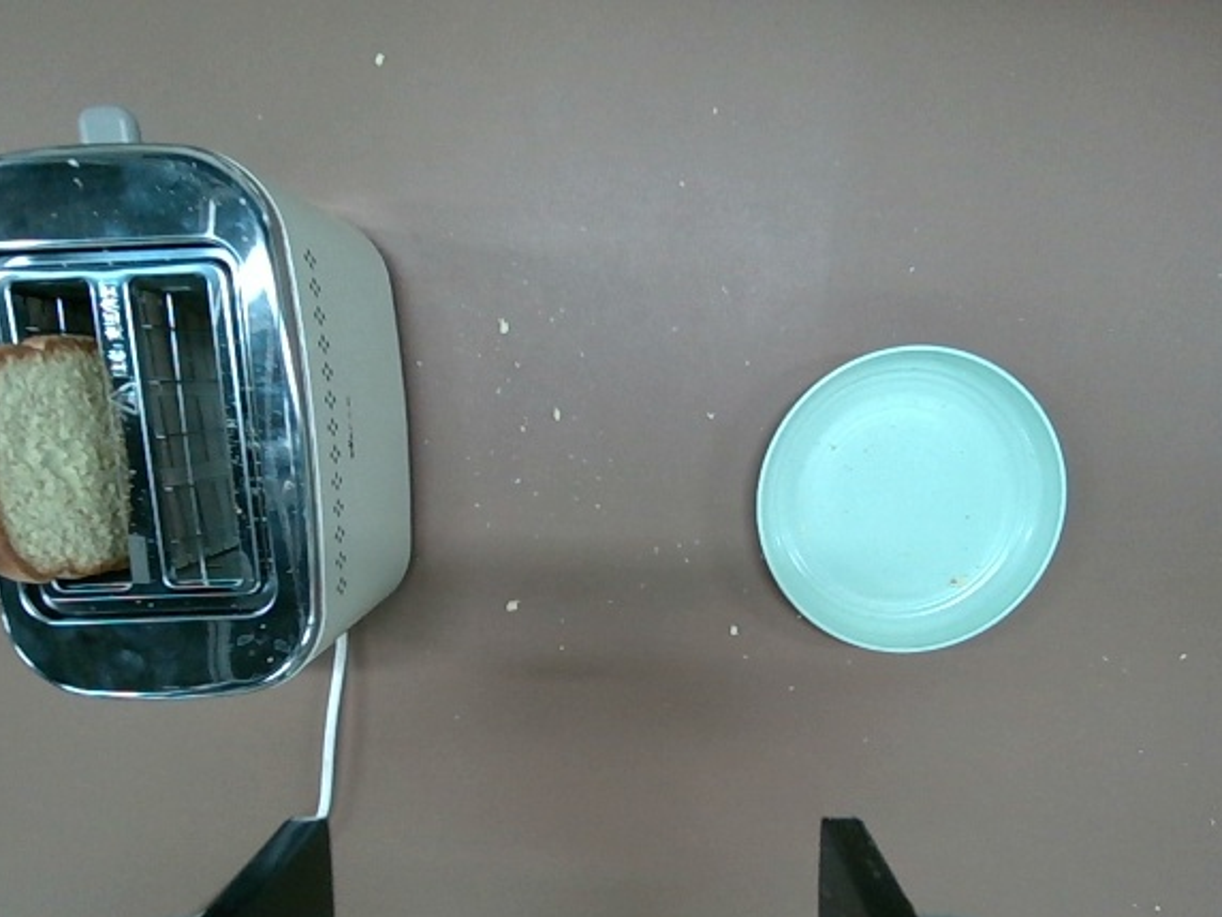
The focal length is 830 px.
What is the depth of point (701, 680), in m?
0.57
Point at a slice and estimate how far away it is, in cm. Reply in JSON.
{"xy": [33, 443], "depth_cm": 34.1}
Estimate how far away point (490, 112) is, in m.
0.51
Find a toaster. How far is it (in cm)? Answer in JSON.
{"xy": [236, 308], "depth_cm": 35.4}
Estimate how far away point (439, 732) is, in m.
0.58
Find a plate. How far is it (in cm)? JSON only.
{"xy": [911, 490], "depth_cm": 53.9}
